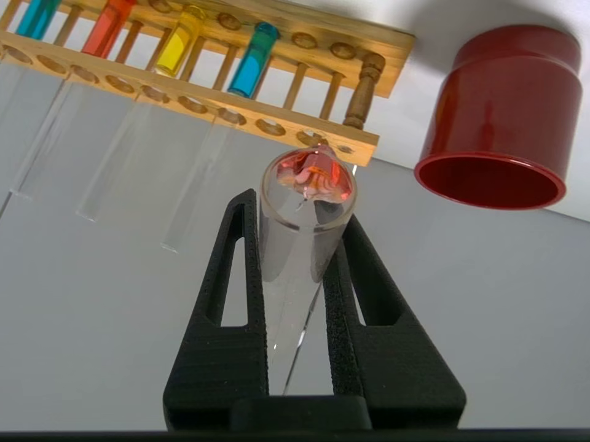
Compute the depth of the dark red cup at [501, 116] in camera coordinates.
A. 17.7 inches
B. 8.4 inches
C. 78.9 inches
D. 37.3 inches
Answer: B.
Quick question, how long is the dark red cup at [501, 116]?
A. 4.5 inches
B. 3.0 inches
Answer: A.
